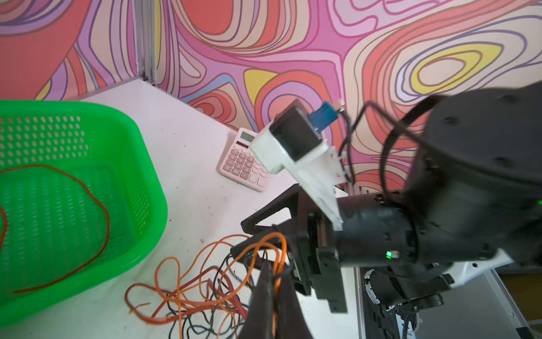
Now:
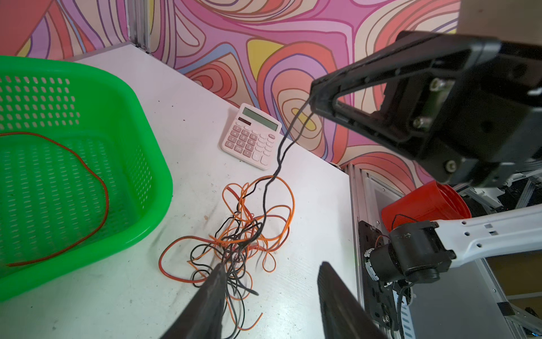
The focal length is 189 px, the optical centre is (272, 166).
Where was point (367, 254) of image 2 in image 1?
[367, 276]
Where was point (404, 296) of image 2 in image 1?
[410, 321]
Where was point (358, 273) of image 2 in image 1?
[358, 295]
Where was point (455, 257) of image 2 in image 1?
[453, 281]
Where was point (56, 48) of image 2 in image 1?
[73, 87]
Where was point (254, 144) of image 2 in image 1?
[251, 167]
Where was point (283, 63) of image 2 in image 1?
[278, 90]
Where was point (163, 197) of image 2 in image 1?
[158, 223]
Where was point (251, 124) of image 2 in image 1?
[248, 147]
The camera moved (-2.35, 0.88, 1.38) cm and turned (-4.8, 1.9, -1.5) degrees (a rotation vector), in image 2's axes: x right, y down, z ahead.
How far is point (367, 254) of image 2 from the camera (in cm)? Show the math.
Match in image 1: (367, 276)
Lens distortion: small, but non-square pixels can throw off triangulation
Depth by eye ≈ 41.6 cm
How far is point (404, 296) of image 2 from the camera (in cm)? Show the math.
Match in image 1: (410, 321)
Lens distortion: small, but non-square pixels can throw off triangulation
Depth by eye ≈ 41.1 cm
